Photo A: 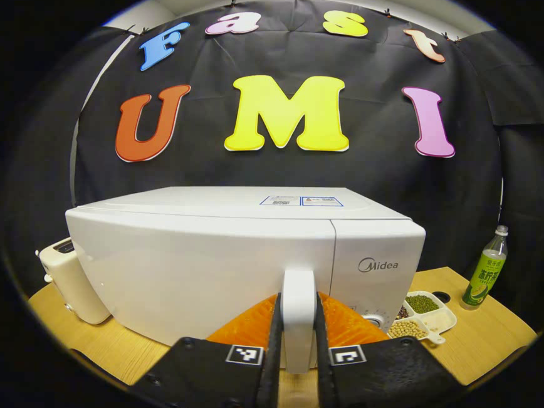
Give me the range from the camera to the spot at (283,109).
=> 508 millimetres
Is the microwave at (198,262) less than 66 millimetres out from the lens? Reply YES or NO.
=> NO
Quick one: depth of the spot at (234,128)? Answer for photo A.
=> 521 millimetres
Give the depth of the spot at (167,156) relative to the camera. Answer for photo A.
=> 526 millimetres
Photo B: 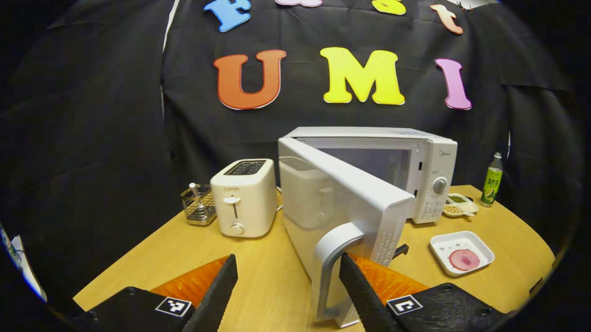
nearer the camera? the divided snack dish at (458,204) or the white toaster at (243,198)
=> the white toaster
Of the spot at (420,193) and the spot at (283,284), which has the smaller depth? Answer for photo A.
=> the spot at (283,284)
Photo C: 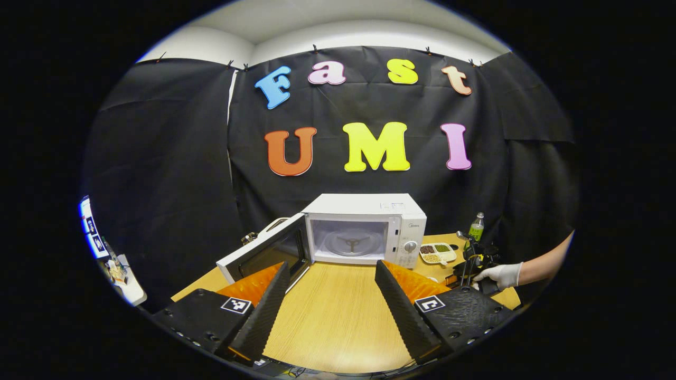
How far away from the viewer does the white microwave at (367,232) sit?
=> 715 millimetres
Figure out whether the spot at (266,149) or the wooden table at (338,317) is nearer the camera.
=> the wooden table at (338,317)
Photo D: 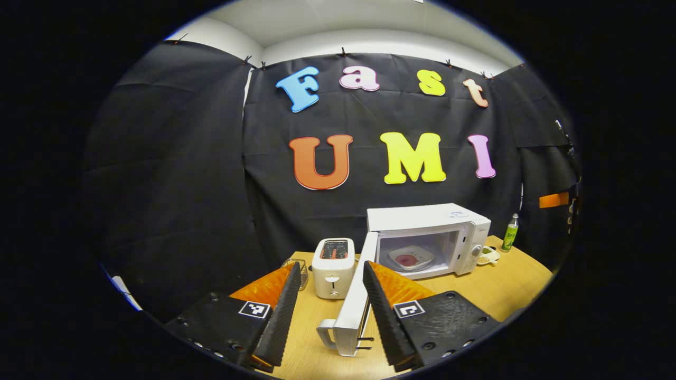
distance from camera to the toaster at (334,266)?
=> 396 millimetres
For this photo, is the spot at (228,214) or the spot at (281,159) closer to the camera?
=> the spot at (228,214)
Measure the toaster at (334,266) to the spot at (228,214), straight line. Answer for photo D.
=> 558 millimetres
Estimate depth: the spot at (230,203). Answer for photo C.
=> 881 millimetres
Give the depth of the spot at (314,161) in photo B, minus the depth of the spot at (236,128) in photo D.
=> -459 millimetres
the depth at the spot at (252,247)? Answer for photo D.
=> 744 millimetres
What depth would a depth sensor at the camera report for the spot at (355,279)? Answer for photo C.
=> 494 millimetres
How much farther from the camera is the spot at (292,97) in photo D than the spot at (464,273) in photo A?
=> 298 millimetres
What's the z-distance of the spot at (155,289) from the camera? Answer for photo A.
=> 144 millimetres
